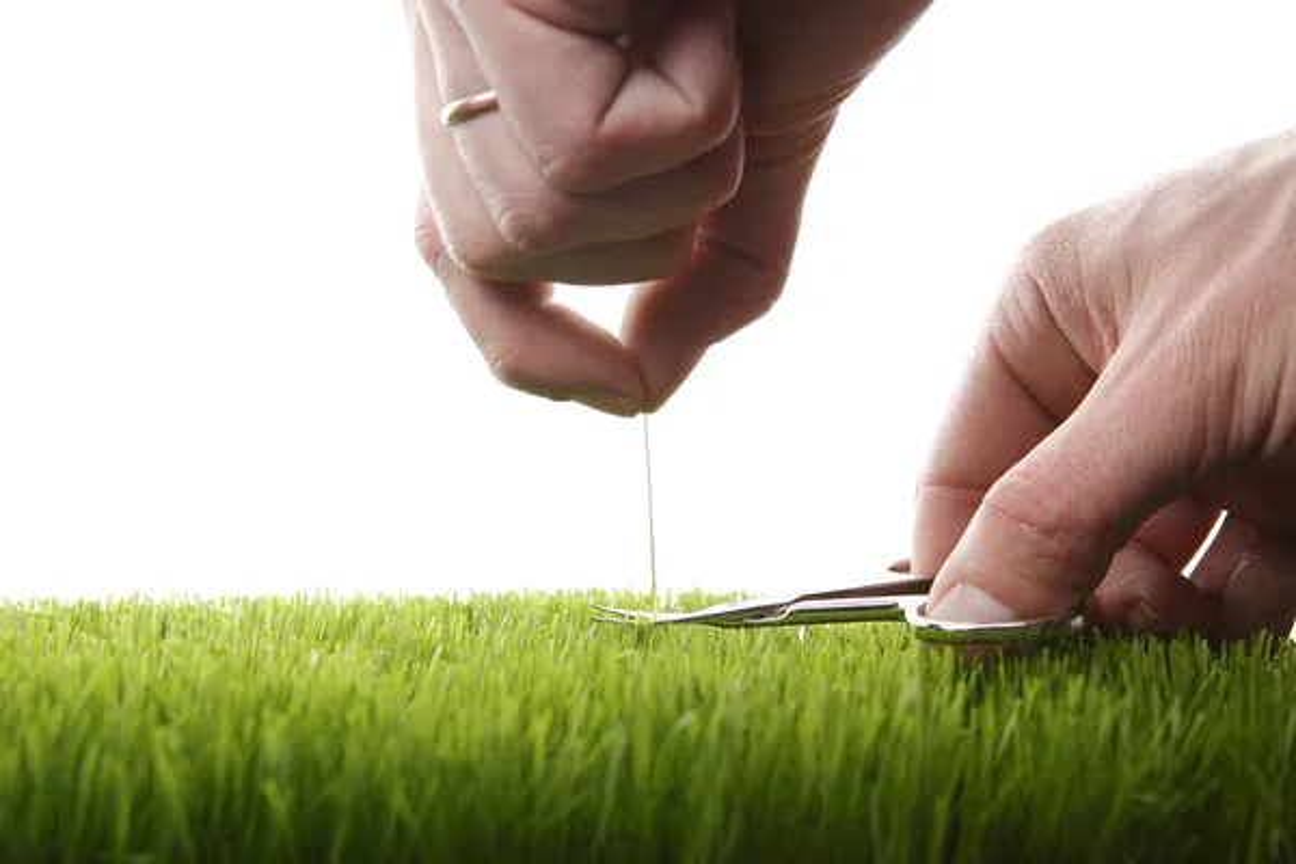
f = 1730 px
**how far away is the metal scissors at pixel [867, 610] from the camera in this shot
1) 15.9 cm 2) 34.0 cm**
2)

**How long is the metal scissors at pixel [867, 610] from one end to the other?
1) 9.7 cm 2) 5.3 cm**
1)

